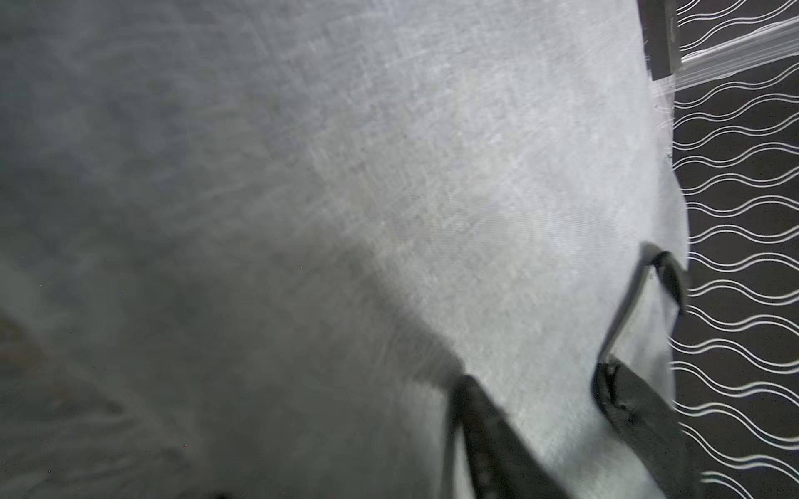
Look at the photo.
Pointing the fingers straight at the grey fabric @ (389, 172) calls for a shift of 0 centimeters left and 7 centimeters up.
